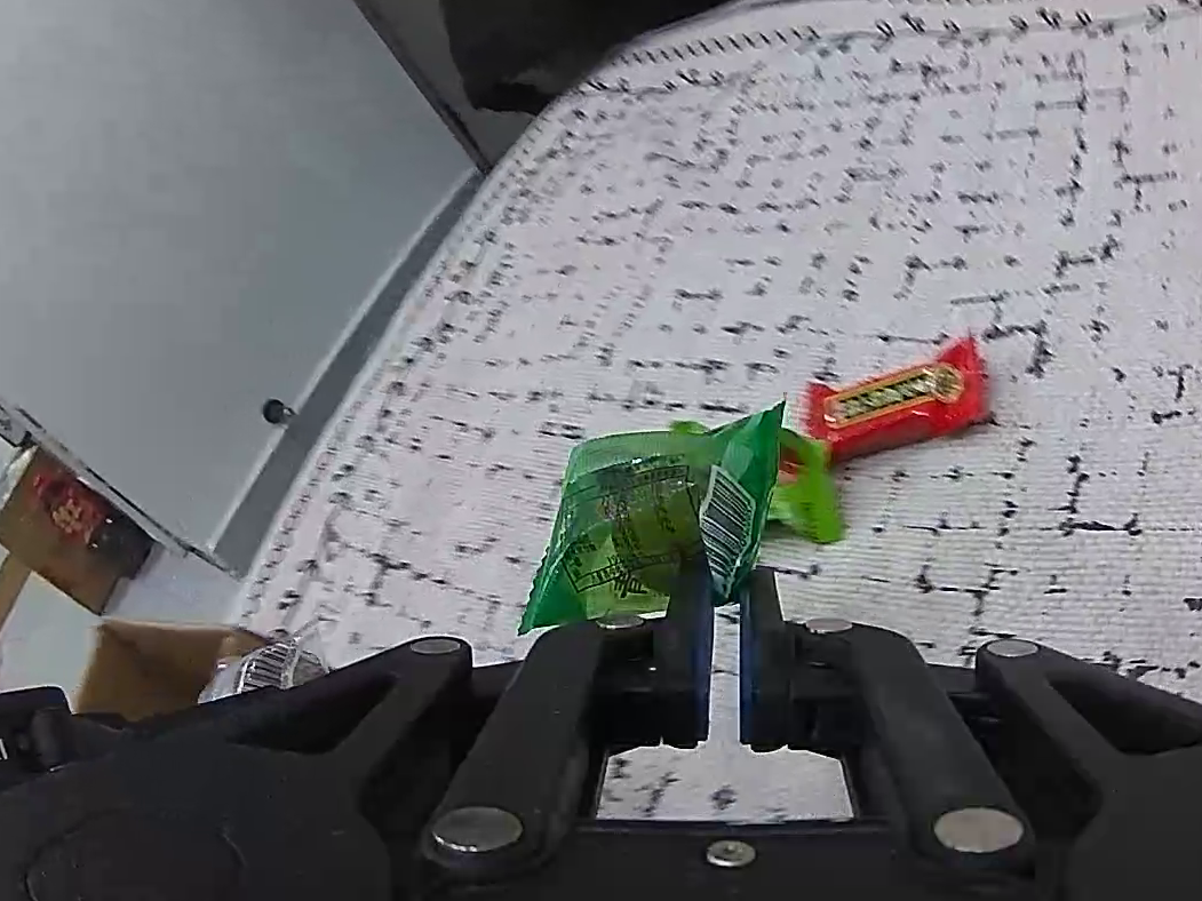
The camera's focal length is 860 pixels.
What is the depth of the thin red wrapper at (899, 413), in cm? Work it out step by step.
True size ≈ 2.6 cm
Edges: (887, 372), (908, 443)
Size in pixels = sqrt((908 - 887)^2 + (443 - 372)^2) = 74 px
Depth = focal length * true size / size in pixels = 860 * 2.6 / 74 = 30.2 cm
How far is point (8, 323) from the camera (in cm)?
96.0
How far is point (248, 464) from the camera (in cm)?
129.9
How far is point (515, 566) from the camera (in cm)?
33.8
